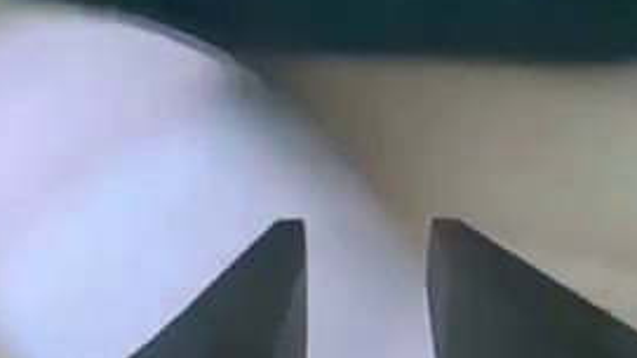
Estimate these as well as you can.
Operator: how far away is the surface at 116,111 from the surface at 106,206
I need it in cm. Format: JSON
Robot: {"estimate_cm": 2.6}
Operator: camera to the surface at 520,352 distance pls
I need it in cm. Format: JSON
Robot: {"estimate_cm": 7.5}
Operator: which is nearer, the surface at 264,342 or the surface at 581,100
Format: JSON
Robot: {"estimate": "surface at 264,342"}
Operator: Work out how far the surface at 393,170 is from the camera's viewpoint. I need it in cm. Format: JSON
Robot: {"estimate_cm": 23.1}
